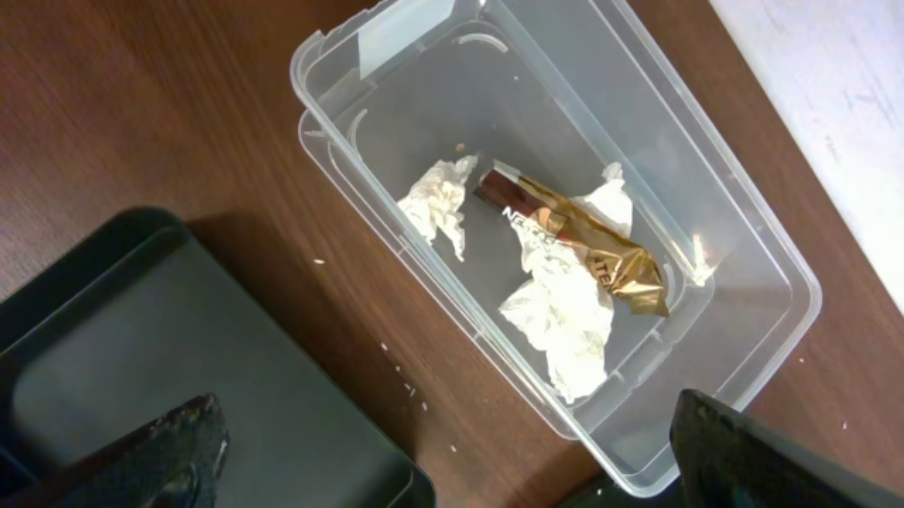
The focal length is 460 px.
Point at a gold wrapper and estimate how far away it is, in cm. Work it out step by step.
Location: (619, 261)
Endpoints: (492, 169), (664, 300)
Apparent size = √((664 - 492)² + (300 - 169)²) = 216 px
Real size ≈ 15.6 cm
Depth = focal length · real size / apparent size = 460 · 15.6 / 216 = 33.2 cm
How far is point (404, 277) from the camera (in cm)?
34.2
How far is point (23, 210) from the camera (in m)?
0.289
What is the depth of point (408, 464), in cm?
33.3
